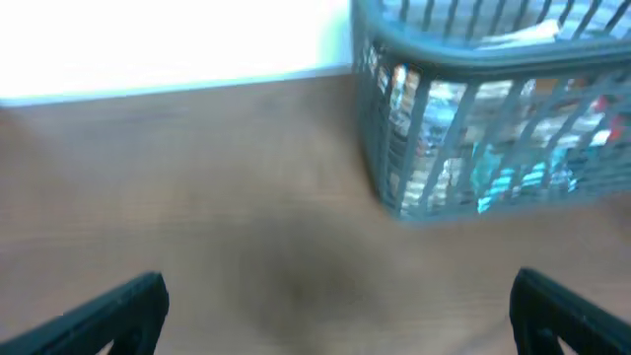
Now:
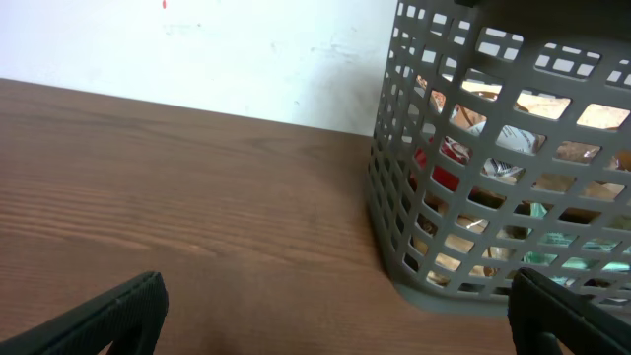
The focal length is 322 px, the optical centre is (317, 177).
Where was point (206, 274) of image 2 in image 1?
[254, 228]
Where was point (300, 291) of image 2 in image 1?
[319, 226]
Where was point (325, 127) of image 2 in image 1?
[317, 66]
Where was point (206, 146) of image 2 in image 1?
[221, 118]
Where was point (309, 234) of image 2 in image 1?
[318, 180]
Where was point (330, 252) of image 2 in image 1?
[336, 192]
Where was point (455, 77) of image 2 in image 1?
[387, 87]
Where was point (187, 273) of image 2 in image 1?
[242, 230]
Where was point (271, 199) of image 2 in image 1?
[285, 157]
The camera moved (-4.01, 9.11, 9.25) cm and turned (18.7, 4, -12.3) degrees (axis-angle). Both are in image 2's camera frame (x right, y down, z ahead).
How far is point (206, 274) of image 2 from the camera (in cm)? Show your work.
Same point in image 1: (254, 228)
Lens distortion: small
Without the rotation = (254, 228) rotated by (-18.7, -4, 12.3) degrees = (199, 327)
Disparity in y = 327 - 274 = 53 px
Pixels from centre = 327 - 177 = 150 px
Depth = (focal length * move down - pixels from centre * move ahead) / disparity = (322 * 9.11 - 150 * 9.25) / 53 = (2933.42 - 1387.5) / 53 = 1545.92 / 53 = 29.2 cm
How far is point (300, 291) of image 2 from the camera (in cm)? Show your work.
Same point in image 1: (319, 226)
Lens distortion: small
Without the rotation = (319, 226) rotated by (-18.7, -4, 12.3) degrees = (271, 340)
Disparity in y = 340 - 291 = 49 px
Pixels from centre = 340 - 177 = 163 px
Depth = (focal length * move down - pixels from centre * move ahead) / disparity = (322 * 9.11 - 163 * 9.25) / 49 = (2933.42 - 1507.75) / 49 = 1425.67 / 49 = 29.1 cm
